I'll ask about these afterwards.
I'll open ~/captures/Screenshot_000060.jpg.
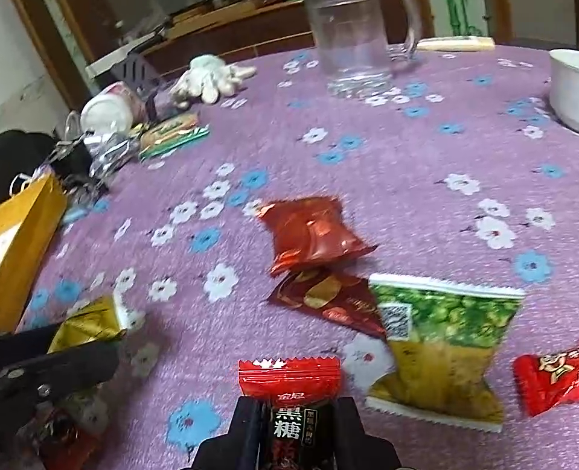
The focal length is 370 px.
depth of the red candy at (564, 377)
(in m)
About 0.101 meters
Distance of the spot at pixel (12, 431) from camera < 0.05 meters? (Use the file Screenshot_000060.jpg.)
No
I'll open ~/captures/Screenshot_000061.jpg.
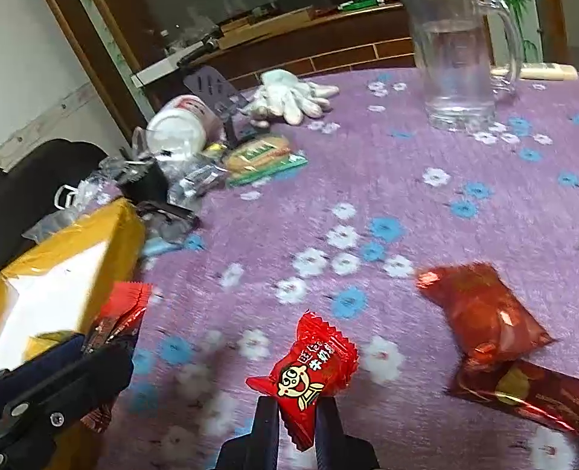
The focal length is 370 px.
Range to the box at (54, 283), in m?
About 0.380 meters
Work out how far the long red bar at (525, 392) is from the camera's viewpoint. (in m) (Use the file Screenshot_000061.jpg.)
About 0.128 meters
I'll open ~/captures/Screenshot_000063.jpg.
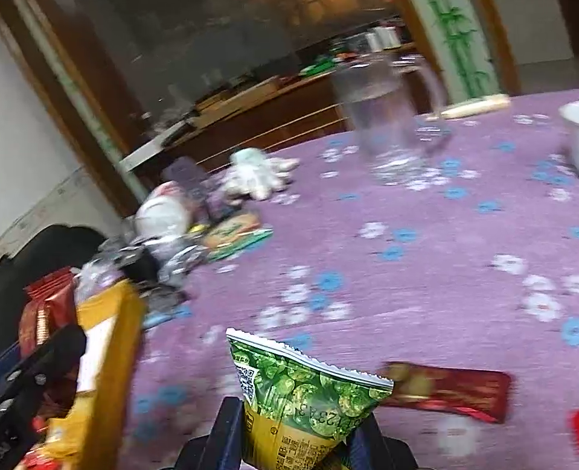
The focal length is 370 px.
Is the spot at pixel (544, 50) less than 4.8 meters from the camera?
Yes
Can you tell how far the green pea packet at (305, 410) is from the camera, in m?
About 0.096 meters
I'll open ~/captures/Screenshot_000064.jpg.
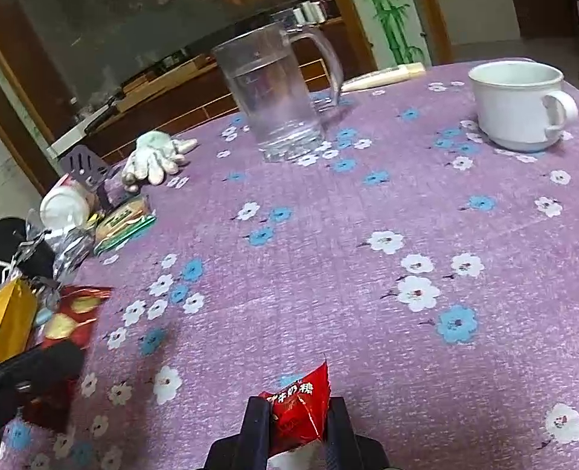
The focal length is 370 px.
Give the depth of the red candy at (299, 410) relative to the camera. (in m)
About 0.103 meters
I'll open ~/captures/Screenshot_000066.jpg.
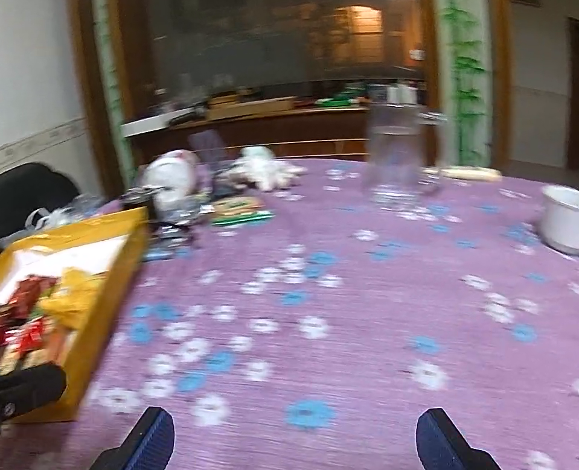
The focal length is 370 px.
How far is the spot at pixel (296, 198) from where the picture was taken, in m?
About 0.580 meters
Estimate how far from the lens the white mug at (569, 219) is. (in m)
About 0.344 meters
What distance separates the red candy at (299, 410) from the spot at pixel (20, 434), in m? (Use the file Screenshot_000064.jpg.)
About 0.247 meters
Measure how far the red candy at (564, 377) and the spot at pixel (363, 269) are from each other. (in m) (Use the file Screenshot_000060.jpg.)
About 0.113 meters
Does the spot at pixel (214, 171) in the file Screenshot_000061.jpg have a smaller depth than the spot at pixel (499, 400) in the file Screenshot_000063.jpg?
No
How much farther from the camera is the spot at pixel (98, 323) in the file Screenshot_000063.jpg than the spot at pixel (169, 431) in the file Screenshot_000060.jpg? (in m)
0.302 meters
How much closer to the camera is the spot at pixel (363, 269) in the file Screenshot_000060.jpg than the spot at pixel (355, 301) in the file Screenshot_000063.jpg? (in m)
0.100 meters
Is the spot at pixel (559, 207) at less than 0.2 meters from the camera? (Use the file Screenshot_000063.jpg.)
No
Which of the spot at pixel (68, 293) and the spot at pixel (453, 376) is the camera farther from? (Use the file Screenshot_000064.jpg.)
The spot at pixel (68, 293)
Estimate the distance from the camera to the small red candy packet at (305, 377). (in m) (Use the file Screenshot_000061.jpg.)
About 0.112 meters
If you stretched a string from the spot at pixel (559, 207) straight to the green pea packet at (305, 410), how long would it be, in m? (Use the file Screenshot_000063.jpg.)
About 0.303 meters
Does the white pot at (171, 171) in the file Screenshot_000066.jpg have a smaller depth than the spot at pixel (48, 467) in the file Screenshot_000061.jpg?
No
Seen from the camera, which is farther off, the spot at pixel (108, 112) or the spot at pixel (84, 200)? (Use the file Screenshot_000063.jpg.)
The spot at pixel (84, 200)
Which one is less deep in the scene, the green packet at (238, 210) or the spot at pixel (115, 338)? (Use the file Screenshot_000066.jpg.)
The spot at pixel (115, 338)
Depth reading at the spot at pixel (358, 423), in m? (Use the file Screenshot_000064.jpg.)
About 0.146 meters
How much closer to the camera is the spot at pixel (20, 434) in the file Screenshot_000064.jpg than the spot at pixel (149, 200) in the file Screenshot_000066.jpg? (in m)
0.320 meters
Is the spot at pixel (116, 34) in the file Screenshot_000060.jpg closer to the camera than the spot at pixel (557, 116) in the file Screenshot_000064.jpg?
No
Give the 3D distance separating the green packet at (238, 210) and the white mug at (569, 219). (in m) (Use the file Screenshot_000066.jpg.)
About 0.430 meters
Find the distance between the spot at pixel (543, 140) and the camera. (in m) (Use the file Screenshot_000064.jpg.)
About 0.250 meters
